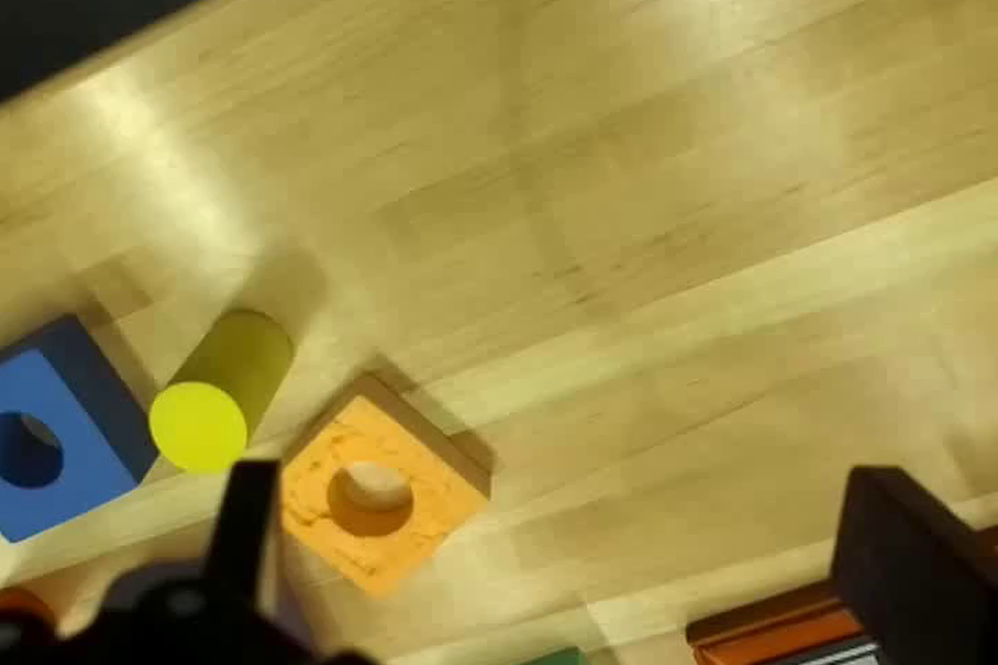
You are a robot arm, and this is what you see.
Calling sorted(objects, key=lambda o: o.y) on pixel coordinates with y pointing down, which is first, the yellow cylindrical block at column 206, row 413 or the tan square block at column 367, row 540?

the yellow cylindrical block

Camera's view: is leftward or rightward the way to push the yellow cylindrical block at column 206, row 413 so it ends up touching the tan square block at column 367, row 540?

rightward

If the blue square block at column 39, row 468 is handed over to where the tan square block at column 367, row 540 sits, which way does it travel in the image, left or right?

right

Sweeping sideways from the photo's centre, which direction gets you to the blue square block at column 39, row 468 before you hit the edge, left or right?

left

